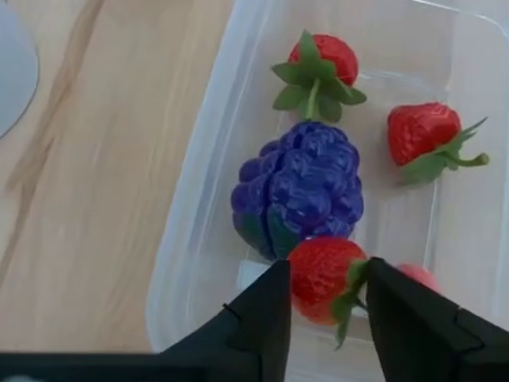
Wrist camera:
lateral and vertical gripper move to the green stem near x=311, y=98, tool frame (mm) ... left: 2, up: 45
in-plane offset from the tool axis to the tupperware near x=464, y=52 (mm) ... right: 83, up: 65
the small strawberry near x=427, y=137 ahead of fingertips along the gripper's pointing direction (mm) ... 62
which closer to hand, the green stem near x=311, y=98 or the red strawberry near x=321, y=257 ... red strawberry
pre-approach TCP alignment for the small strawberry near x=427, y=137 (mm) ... right: 47, up: 30
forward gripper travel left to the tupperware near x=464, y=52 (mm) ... 122
